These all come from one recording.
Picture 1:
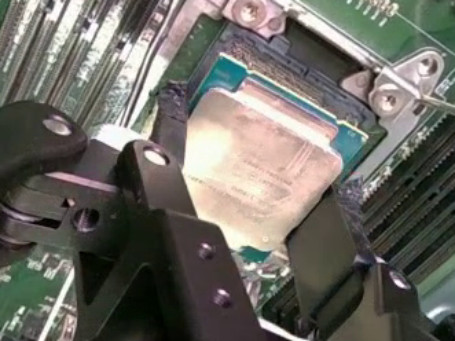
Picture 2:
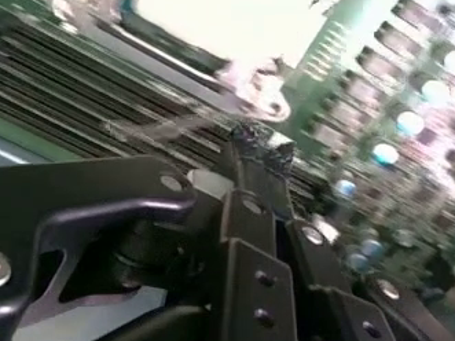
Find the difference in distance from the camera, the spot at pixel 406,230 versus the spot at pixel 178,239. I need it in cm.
13.0 cm
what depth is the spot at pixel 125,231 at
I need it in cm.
10.4 cm
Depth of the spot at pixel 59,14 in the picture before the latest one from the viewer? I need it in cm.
14.5 cm
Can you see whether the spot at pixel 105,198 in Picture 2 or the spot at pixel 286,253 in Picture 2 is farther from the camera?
the spot at pixel 286,253 in Picture 2
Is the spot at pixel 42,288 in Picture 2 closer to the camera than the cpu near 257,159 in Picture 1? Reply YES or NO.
YES
